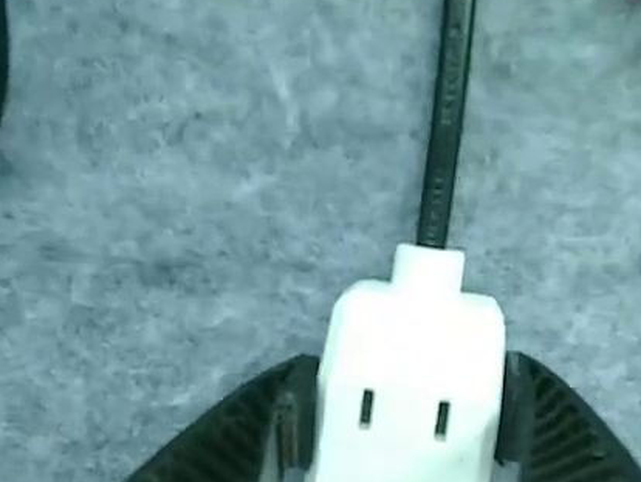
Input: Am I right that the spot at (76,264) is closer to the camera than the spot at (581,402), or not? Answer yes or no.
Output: No
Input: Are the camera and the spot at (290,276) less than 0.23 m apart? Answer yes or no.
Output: Yes
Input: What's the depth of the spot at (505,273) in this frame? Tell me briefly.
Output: The camera depth at the spot at (505,273) is 0.121 m.
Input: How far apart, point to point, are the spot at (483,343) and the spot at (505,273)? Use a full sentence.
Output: distance from the spot at (483,343) to the spot at (505,273) is roughly 0.015 m
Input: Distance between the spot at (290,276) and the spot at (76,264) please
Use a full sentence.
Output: The actual distance between the spot at (290,276) and the spot at (76,264) is close to 0.040 m.
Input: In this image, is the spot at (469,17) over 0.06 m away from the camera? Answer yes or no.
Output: Yes
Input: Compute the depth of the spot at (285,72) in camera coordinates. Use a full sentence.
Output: Relative to the camera, the spot at (285,72) sits at a depth of 0.124 m.
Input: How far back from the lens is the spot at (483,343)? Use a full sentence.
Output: The spot at (483,343) lies at roughly 0.114 m from the camera.
